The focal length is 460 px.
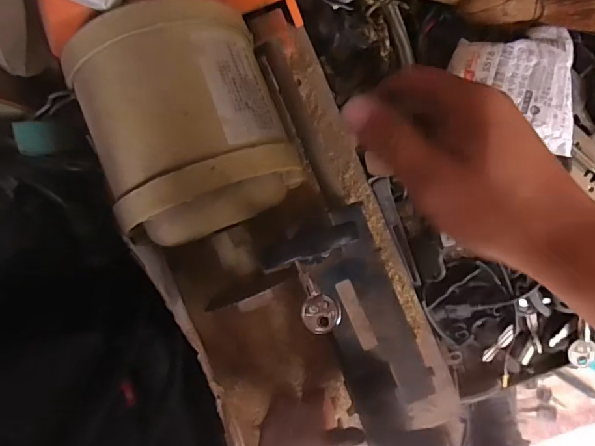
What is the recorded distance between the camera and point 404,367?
0.949 ft

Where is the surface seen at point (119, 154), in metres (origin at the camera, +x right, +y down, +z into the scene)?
(-0.091, -0.036, 0.242)

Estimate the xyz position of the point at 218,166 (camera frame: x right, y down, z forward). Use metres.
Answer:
(-0.039, -0.028, 0.228)

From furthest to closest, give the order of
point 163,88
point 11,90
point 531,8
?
point 531,8, point 11,90, point 163,88

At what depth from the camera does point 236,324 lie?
34.5 cm

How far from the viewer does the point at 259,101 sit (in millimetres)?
253

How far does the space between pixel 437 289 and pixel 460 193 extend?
0.176 meters

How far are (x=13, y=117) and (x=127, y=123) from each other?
0.245 ft

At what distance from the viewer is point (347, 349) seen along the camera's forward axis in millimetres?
296

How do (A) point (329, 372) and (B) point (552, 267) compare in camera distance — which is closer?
(B) point (552, 267)

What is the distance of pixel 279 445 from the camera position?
9.91 inches

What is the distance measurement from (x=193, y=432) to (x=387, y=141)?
200 mm

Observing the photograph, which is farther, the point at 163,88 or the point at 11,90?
the point at 11,90

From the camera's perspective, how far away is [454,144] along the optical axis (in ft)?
0.639

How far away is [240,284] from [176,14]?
15.2cm

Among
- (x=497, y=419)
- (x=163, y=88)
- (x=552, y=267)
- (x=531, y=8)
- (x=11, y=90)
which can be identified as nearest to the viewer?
(x=552, y=267)

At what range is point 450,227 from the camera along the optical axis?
200mm

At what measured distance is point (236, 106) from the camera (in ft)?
0.785

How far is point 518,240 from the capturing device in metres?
0.190

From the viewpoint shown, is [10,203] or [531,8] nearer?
[10,203]

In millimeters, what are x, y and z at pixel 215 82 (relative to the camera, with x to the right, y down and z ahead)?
(-42, -73, 236)

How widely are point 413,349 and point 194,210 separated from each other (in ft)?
0.527

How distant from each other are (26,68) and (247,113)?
12.8cm
